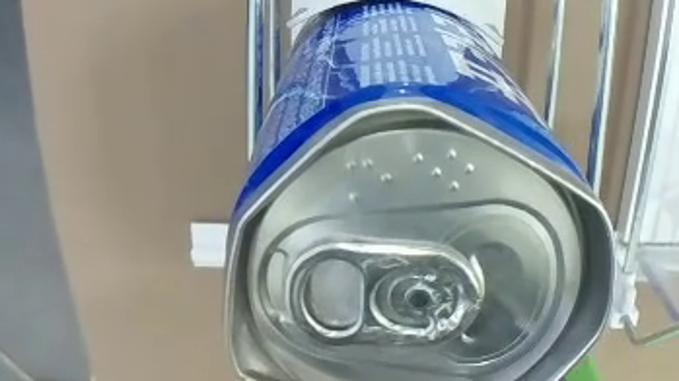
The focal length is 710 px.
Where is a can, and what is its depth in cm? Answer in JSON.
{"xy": [419, 245], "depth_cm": 8.7}
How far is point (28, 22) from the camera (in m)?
0.215
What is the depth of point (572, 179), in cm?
8.6
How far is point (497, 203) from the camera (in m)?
0.087
